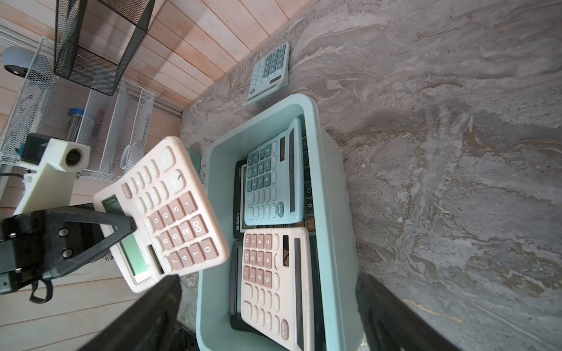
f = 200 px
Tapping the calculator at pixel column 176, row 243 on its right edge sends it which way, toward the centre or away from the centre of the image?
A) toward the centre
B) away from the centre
B
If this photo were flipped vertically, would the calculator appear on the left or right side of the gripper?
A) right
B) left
B
